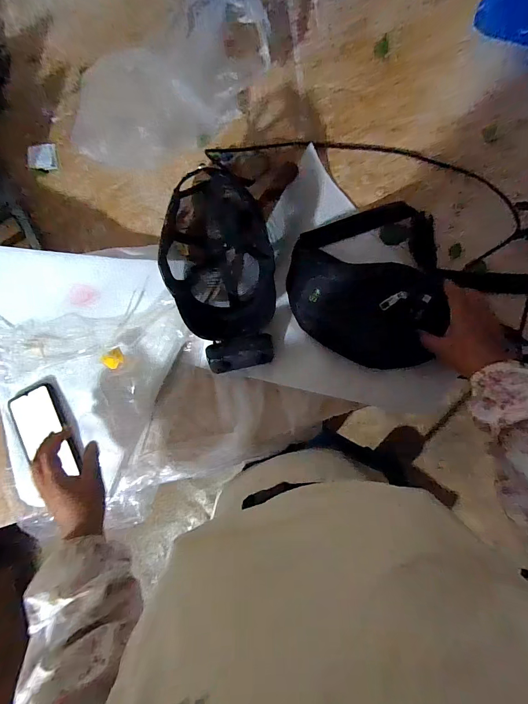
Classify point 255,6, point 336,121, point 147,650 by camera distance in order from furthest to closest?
1. point 336,121
2. point 255,6
3. point 147,650

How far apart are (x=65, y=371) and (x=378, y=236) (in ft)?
1.84

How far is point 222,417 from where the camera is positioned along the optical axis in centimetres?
54.1

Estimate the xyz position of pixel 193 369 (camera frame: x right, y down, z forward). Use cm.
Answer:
(-11.7, 2.8, 54.5)

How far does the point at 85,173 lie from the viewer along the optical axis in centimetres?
60.9

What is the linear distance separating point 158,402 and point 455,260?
0.54m

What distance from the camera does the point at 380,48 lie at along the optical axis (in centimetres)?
58.2

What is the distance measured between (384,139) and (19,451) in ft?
2.64

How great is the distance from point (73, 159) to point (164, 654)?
73.9 centimetres

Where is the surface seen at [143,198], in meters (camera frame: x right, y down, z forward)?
(-0.209, -0.267, 0.577)

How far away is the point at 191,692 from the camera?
0.20m

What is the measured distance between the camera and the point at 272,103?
0.59m

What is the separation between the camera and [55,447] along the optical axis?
1.442ft

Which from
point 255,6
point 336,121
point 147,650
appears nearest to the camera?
point 147,650

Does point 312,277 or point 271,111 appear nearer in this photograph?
point 312,277

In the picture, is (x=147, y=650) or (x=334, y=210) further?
(x=334, y=210)

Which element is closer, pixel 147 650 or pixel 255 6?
pixel 147 650

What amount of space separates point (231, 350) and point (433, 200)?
1.365 feet

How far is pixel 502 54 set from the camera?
54.1 centimetres

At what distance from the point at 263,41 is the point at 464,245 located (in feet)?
1.46

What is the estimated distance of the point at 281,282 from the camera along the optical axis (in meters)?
0.55

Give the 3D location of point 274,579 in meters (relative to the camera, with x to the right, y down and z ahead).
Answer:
(0.008, 0.171, 0.248)

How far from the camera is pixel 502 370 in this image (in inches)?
15.14
